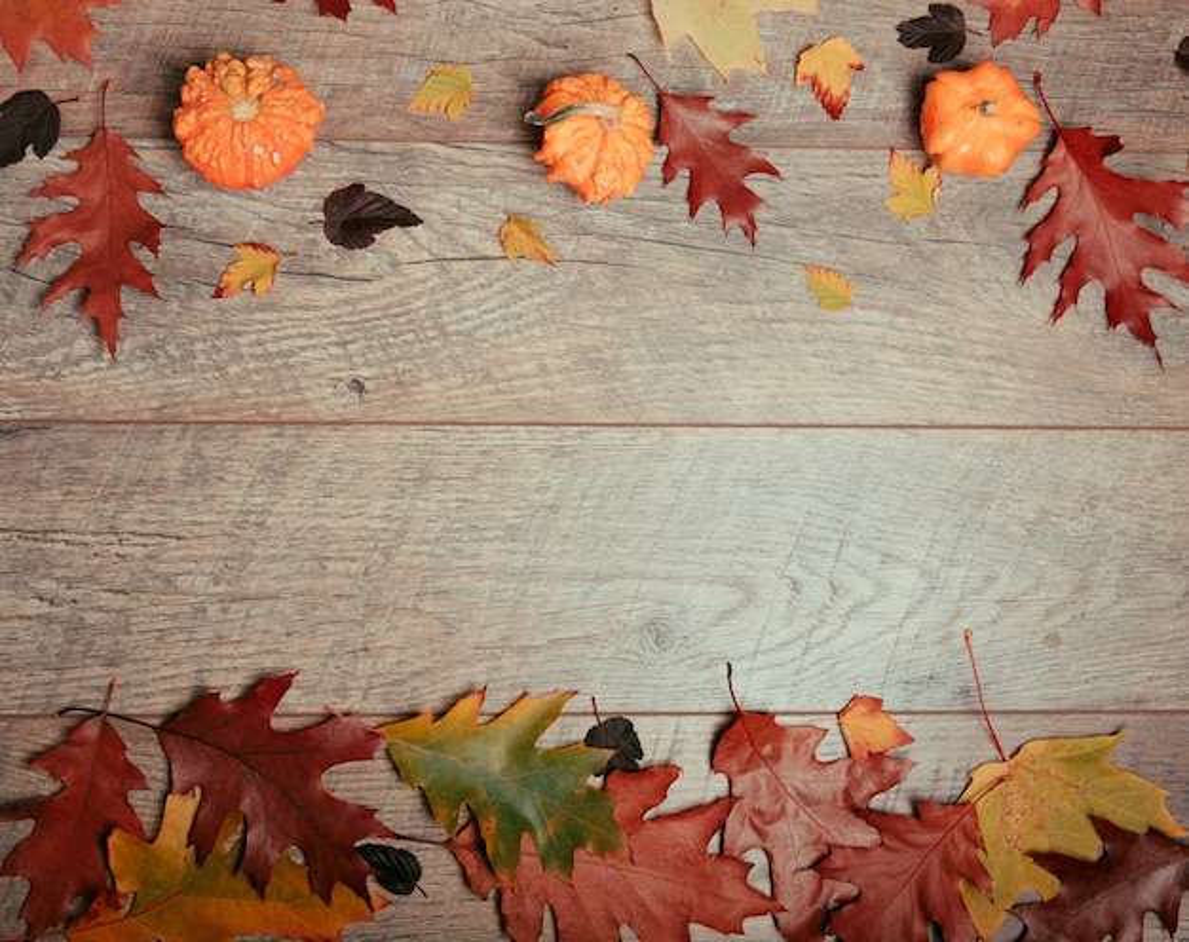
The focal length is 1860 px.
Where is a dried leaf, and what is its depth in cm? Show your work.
Pixel: (508, 781)
Edges: (384, 726), (622, 840)
Size in pixels = sqrt((622 - 384)^2 + (840 - 726)^2) = 264 px
Actual size ≈ 14.0 cm
Distance = focal length * actual size / size in pixels = 1860 * 14.0 / 264 = 98.6 cm
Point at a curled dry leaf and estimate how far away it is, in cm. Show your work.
Pixel: (361, 217)
Edges: (325, 217), (420, 217)
Size in pixels = 420 - 325 = 95 px
Actual size ≈ 5.1 cm
Distance = focal length * actual size / size in pixels = 1860 * 5.1 / 95 = 99.9 cm
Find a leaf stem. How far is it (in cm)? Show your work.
Pixel: (981, 696)
Edges: (965, 631), (1003, 760)
Size in pixels = sqrt((1003 - 965)^2 + (760 - 631)^2) = 134 px
Actual size ≈ 7.4 cm
Distance = focal length * actual size / size in pixels = 1860 * 7.4 / 134 = 102.7 cm
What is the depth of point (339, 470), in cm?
100.5
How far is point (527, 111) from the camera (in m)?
1.015
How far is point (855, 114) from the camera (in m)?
1.033
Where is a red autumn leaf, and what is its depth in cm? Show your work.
Pixel: (99, 230)
Edges: (103, 128), (113, 356)
Size in pixels = sqrt((113 - 103)^2 + (356 - 128)^2) = 228 px
Actual size ≈ 12.1 cm
Distance = focal length * actual size / size in pixels = 1860 * 12.1 / 228 = 98.7 cm
